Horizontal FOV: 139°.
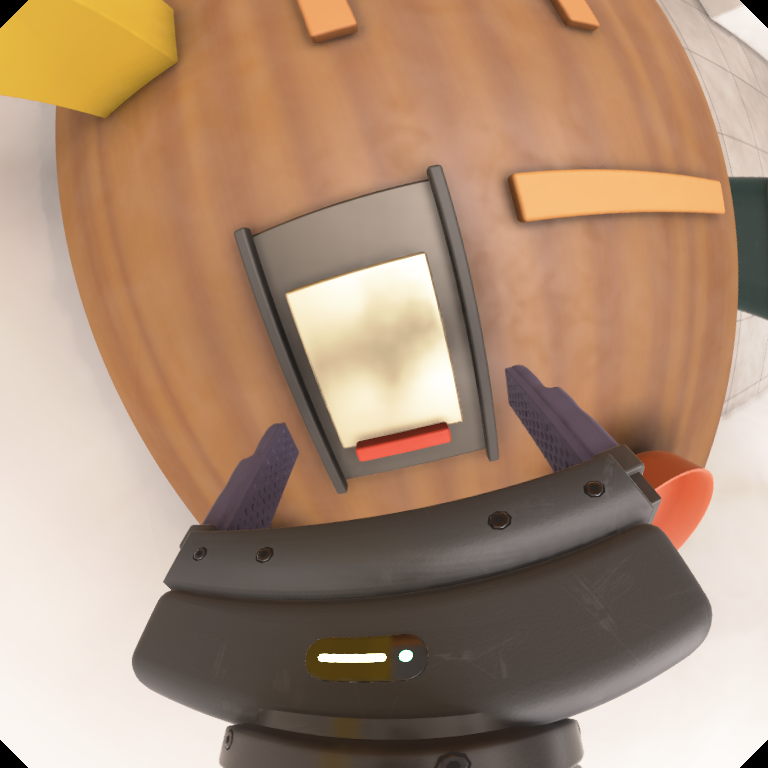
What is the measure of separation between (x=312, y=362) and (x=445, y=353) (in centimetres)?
7.2

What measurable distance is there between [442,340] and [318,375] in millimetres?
70

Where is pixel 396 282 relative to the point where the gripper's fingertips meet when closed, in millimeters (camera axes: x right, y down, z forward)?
(0, -65, 0)

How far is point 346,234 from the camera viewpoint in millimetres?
160

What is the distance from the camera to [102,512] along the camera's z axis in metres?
0.20

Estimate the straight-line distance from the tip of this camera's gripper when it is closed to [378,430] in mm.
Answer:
37

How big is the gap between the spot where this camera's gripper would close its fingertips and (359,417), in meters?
0.04

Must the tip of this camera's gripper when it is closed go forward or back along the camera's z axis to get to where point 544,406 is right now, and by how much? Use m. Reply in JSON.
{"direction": "back", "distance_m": 0.048}

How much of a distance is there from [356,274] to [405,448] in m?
0.10

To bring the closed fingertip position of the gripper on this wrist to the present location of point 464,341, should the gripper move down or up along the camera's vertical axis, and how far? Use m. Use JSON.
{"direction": "up", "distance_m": 0.040}

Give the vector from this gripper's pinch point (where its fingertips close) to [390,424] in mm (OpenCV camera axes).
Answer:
(-2, 9, 32)

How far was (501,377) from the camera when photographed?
7.90 inches

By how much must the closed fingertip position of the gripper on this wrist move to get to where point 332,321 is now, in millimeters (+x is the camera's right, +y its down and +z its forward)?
(-32, -47, 8)

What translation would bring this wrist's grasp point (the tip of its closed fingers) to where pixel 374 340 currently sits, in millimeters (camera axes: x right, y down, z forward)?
(-11, -37, 12)

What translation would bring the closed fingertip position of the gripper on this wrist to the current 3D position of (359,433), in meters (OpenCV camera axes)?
(-0.020, 0.015, 0.035)

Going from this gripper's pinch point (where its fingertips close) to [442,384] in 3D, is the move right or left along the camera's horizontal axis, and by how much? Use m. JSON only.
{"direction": "right", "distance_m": 0.027}

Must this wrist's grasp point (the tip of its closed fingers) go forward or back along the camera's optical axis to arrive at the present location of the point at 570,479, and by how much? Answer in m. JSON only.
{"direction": "back", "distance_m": 0.096}

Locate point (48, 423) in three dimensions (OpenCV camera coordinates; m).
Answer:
(-0.293, 0.034, 0.161)

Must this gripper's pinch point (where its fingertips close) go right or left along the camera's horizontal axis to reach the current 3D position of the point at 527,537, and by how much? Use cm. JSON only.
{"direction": "right", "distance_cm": 2.0}

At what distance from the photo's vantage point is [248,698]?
0.03 meters
